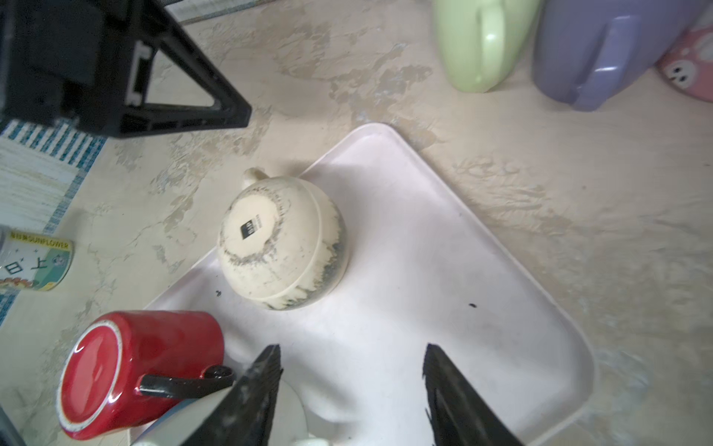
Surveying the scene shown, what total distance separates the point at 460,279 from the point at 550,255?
0.07m

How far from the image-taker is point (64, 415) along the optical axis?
18.3 cm

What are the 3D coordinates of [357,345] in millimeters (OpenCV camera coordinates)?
(4, 98, 211)

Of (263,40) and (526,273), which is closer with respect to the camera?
(526,273)

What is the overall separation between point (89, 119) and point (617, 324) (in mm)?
309

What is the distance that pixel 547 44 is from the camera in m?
0.19

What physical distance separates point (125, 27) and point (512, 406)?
28.4 centimetres

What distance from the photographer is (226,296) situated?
274mm

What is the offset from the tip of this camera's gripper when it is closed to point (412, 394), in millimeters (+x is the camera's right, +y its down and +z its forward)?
(45, 71, 92)

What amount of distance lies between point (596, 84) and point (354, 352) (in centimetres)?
24.2

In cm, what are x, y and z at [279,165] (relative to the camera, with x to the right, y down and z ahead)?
(-9.1, -6.4, 31.4)

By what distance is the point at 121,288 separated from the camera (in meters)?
0.34

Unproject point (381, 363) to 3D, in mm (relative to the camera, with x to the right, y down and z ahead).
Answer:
(23, 107, 200)

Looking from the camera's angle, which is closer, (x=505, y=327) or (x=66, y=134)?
(x=505, y=327)

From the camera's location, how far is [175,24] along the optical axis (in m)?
0.12

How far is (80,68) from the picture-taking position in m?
0.09

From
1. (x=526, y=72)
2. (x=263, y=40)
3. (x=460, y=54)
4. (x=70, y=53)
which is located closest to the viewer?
(x=70, y=53)

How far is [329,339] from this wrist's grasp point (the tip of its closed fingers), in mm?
136

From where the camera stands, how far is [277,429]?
0.18 metres

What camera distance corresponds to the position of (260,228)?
0.17 metres

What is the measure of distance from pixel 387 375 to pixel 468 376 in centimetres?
5.8

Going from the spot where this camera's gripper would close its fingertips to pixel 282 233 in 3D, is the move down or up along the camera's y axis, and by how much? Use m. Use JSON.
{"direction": "up", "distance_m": 0.042}

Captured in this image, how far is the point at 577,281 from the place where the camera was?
6.89 inches

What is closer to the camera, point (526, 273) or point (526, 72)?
point (526, 273)

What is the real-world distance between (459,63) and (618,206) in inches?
6.31

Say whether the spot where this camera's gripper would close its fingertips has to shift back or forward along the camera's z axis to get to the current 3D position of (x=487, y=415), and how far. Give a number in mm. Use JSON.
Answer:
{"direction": "back", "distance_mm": 31}

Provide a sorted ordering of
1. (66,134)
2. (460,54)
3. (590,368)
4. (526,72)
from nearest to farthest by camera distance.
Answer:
(590,368) < (460,54) < (526,72) < (66,134)
